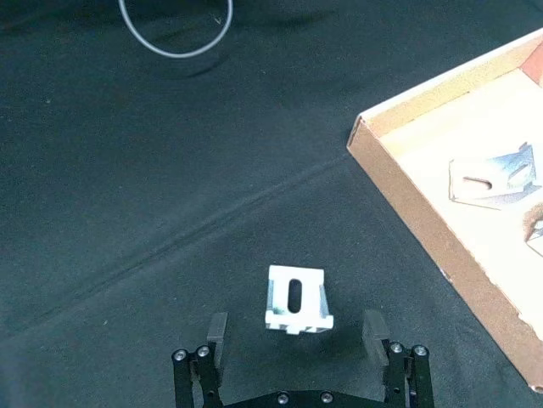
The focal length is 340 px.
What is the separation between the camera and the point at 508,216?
9.67 inches

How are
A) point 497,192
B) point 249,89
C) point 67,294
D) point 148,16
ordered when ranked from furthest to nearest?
point 148,16
point 249,89
point 497,192
point 67,294

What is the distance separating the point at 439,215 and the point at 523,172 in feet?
0.31

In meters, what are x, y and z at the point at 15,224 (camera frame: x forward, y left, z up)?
(0.227, 0.175, -0.014)

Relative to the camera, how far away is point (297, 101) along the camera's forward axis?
28.2 cm

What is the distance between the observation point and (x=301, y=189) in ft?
0.81

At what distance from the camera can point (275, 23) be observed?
321 mm

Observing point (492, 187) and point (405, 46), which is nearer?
point (492, 187)

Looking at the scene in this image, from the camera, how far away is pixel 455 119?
11.05 inches

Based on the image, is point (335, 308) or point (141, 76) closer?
point (335, 308)

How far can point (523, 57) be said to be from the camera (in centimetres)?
29.5

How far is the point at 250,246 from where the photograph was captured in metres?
0.23

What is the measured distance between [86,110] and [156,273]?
150 mm

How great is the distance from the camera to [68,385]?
190 mm

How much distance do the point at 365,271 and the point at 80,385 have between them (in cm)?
18.7

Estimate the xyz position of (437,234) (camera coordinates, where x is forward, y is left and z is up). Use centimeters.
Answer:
(21.3, -10.7, -1.9)

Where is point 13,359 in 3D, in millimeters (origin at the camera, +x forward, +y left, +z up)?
(194, 151, -90)

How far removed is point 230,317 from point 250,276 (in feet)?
0.09

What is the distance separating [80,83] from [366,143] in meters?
0.24

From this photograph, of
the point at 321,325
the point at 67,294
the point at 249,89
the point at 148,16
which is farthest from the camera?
the point at 148,16

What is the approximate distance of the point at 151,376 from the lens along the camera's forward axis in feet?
0.64

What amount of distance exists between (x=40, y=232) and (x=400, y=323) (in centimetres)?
24.7

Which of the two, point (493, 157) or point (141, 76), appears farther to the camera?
point (141, 76)
